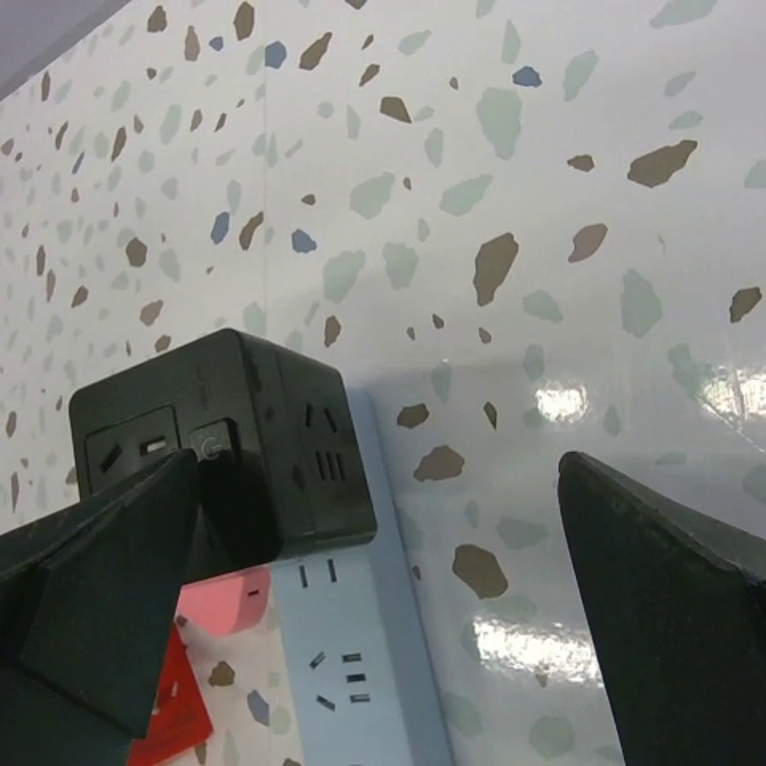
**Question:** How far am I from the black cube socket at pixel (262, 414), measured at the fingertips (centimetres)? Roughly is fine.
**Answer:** ~3 cm

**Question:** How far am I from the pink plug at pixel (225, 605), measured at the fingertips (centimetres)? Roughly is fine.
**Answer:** ~15 cm

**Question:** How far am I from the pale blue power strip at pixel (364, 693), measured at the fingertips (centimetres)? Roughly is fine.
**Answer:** ~10 cm

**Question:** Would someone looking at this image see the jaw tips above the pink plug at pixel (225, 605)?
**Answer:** yes

